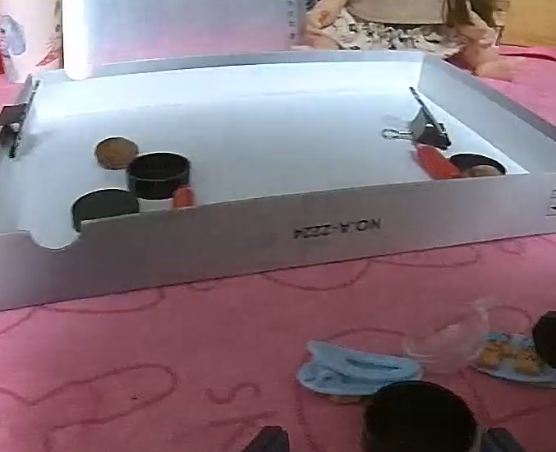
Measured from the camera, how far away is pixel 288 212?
0.24 meters

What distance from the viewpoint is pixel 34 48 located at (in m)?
0.50

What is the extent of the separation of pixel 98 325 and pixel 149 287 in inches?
1.10

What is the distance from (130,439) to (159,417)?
12 mm

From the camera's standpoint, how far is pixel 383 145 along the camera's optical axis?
0.37 m

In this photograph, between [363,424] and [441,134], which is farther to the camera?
[441,134]

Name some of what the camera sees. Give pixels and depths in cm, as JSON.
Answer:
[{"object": "black round lid", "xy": [416, 434], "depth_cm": 16.7}, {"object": "blue clip", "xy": [349, 368], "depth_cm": 18.6}]

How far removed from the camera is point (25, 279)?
222 millimetres

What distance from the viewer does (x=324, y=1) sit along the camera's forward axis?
1.812 ft

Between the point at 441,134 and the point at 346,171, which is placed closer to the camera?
the point at 346,171

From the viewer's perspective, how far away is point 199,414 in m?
0.19

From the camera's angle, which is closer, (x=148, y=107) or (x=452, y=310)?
(x=452, y=310)

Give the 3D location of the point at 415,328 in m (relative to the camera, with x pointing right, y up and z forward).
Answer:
(0.051, -0.038, 0.223)

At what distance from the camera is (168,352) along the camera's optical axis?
211mm

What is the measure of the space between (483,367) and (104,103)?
1.046ft

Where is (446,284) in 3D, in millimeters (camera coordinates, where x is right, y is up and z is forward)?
(70, -24, 248)

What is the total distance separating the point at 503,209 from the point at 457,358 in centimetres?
9.0

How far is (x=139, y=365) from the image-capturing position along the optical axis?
8.03 inches
